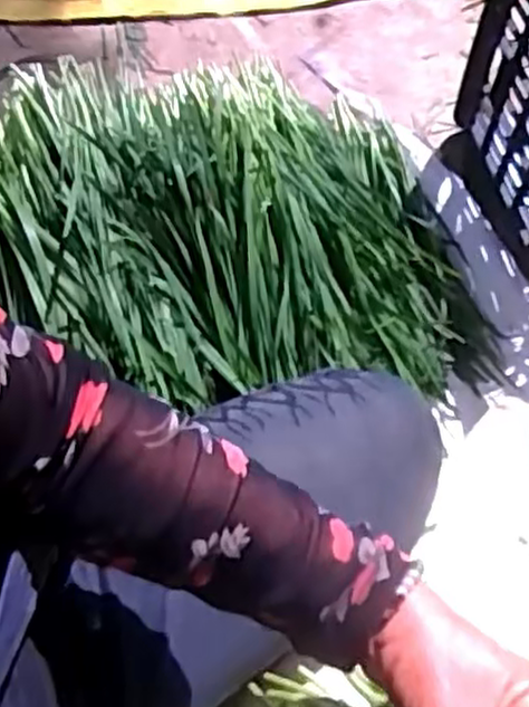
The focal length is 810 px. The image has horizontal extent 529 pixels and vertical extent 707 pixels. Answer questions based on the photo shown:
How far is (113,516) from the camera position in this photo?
0.376 meters

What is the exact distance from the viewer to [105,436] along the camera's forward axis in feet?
1.222

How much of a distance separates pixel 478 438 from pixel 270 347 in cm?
23.1

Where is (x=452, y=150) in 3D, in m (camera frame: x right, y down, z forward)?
(0.253, -0.273, 1.060)

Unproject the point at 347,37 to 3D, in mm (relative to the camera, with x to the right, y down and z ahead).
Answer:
(125, -475, 1178)

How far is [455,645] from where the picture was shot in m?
0.385

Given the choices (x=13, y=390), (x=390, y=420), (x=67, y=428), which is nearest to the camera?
(x=13, y=390)

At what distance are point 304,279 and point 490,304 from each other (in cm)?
26.9

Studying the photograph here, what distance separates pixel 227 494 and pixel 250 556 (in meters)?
0.031

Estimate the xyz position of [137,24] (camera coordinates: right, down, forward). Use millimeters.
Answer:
(-185, -478, 1149)

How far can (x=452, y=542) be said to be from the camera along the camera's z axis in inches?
24.93

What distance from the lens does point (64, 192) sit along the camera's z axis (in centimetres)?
81.3

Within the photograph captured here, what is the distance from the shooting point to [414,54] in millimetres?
1164

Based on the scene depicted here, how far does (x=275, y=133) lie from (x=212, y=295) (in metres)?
0.203

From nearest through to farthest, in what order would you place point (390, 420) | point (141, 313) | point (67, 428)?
point (67, 428) < point (390, 420) < point (141, 313)

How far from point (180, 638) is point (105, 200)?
0.453 meters

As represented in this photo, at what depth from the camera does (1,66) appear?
1.103 meters

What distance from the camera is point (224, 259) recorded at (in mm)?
830

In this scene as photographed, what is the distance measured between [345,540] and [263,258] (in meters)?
0.470

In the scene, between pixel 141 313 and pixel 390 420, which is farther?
pixel 141 313

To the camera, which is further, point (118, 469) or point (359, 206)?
point (359, 206)

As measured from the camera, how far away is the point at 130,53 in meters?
1.147

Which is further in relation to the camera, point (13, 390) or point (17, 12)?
point (17, 12)
